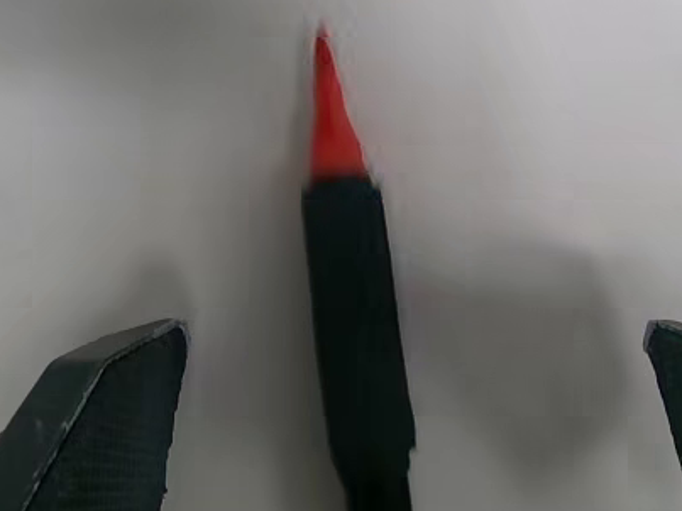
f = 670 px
At which pixel can you see a red marker, and how far away, in millimeters?
(357, 300), 106 mm
